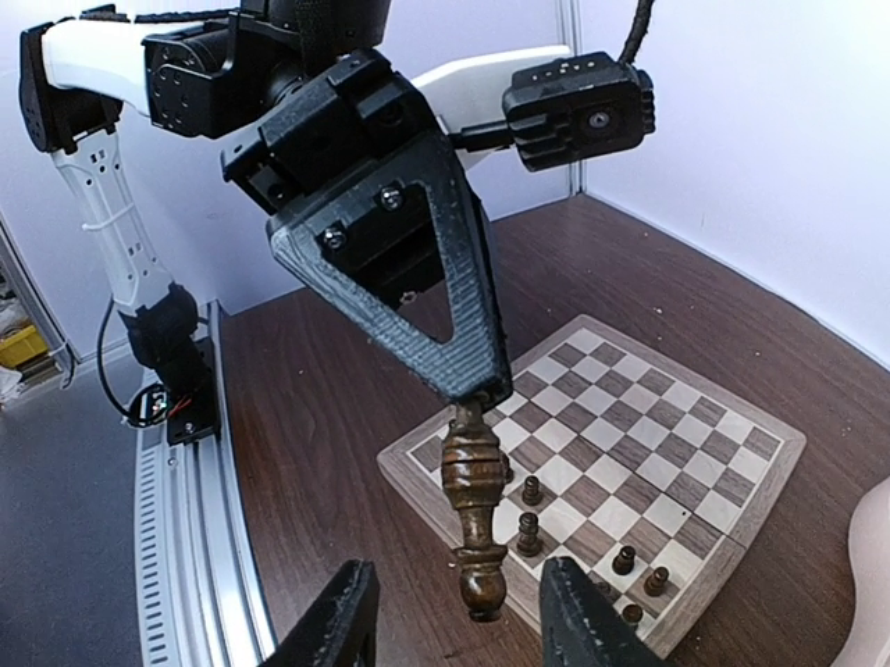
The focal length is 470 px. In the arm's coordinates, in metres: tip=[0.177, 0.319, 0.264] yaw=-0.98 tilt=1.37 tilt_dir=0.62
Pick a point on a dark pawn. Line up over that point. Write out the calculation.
Dark pawn: at (622, 566)
Going straight down, the gripper lands at: (468, 608)
Gap right in the picture ≈ 0.088 m
Gap up in the picture ≈ 0.093 m
Picture right, in the arm's axes = (cos(yaw), sin(yaw)) = (cos(-0.98), sin(-0.98)) = (0.557, -0.830)
Picture up, in the arm's axes = (-sin(yaw), cos(yaw)) = (0.830, 0.557)
Move = gap right * picture right + gap up * picture up = 0.088 * (0.557, -0.830) + 0.093 * (0.830, 0.557) = (0.126, -0.021) m
New position = tip + move = (0.177, 0.319) + (0.126, -0.021) = (0.303, 0.298) m
Length of the move = sqrt(0.126^2 + (-0.021)^2) = 0.128 m
Lined up already (within 0.02 m)? 0.128 >= 0.02, so no
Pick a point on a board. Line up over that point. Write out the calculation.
Board: at (650, 459)
Going straight down, the gripper lands at: (468, 608)
Gap right in the picture ≈ 0.135 m
Gap up in the picture ≈ 0.189 m
Picture right, in the arm's axes = (cos(yaw), sin(yaw)) = (cos(-0.98), sin(-0.98)) = (0.557, -0.830)
Picture up, in the arm's axes = (-sin(yaw), cos(yaw)) = (0.830, 0.557)
Move = gap right * picture right + gap up * picture up = 0.135 * (0.557, -0.830) + 0.189 * (0.830, 0.557) = (0.232, -0.007) m
New position = tip + move = (0.177, 0.319) + (0.232, -0.007) = (0.409, 0.312) m
Length of the move = sqrt(0.232^2 + (-0.007)^2) = 0.232 m
Lined up already (within 0.02 m)? 0.232 >= 0.02, so no
